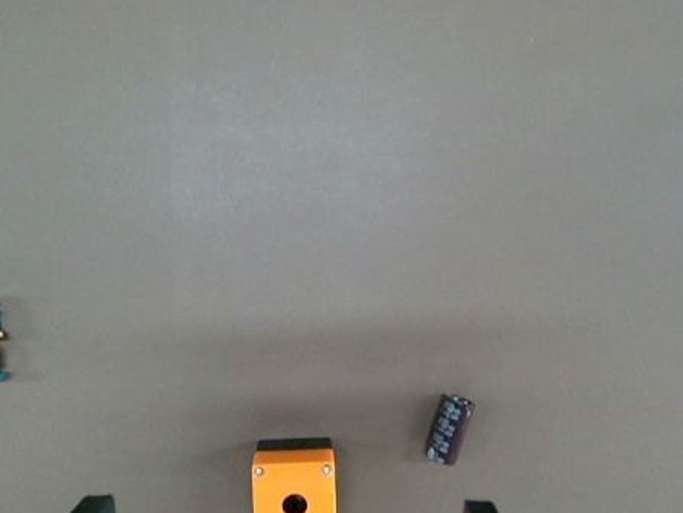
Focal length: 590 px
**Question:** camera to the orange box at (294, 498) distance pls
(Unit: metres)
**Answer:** 0.518

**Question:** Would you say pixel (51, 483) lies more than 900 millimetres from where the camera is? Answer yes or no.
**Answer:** no

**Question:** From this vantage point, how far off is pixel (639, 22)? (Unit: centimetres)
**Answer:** 55.7

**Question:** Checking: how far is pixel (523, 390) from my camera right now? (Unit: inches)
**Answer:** 22.4

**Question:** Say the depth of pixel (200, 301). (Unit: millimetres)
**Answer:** 547

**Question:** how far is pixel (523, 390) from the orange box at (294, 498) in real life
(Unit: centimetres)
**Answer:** 24.2

